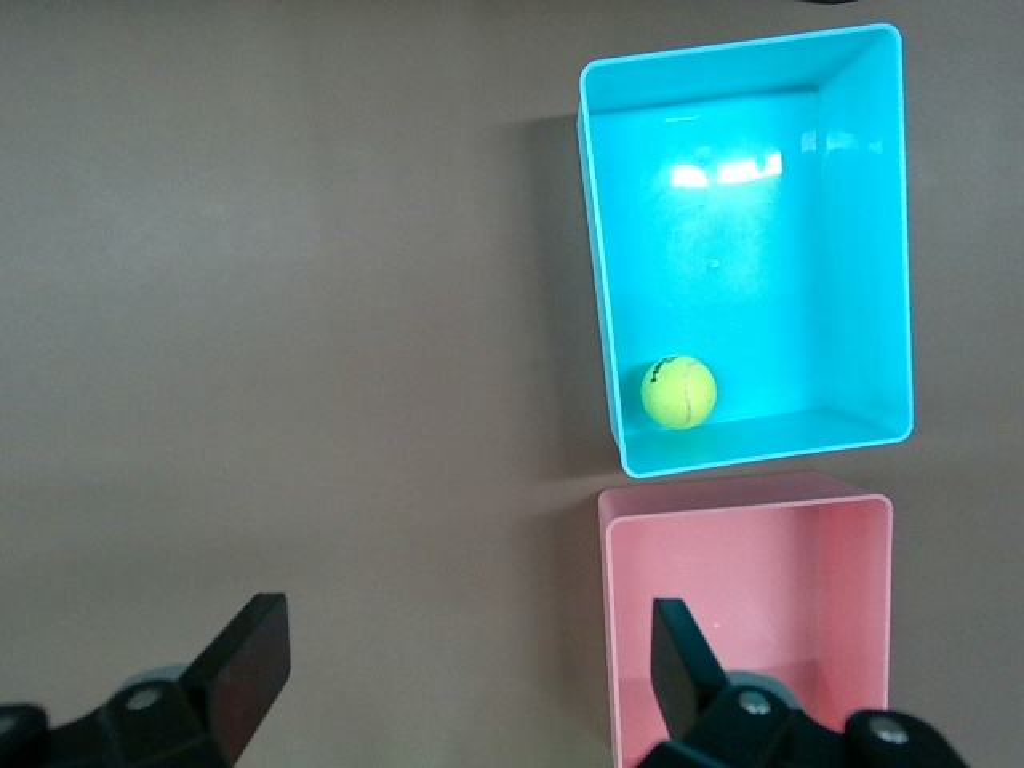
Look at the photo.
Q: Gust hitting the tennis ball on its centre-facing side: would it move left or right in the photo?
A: Right.
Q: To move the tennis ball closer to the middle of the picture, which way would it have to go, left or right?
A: Left.
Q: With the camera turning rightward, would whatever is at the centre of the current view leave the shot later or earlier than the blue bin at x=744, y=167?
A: Earlier.
